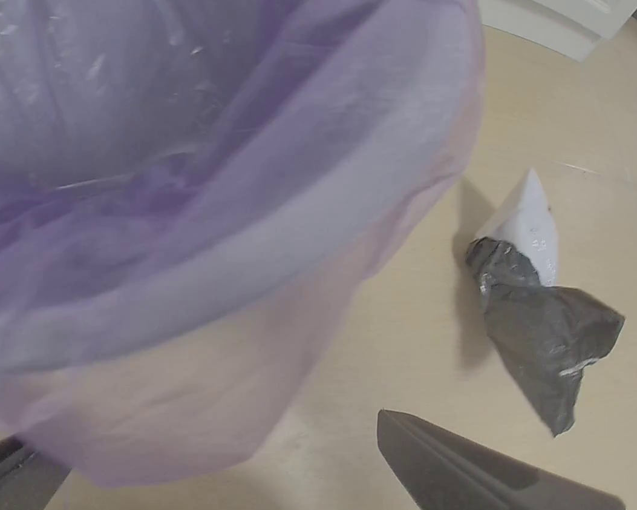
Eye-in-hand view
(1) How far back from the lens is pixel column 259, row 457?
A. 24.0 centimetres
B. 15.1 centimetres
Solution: A
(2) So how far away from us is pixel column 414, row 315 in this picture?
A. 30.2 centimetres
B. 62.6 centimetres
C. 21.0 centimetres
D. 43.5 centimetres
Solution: A
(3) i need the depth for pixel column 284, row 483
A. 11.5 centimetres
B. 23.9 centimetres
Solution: B
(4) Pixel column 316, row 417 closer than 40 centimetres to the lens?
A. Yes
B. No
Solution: A
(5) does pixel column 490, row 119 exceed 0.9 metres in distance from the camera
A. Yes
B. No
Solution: B
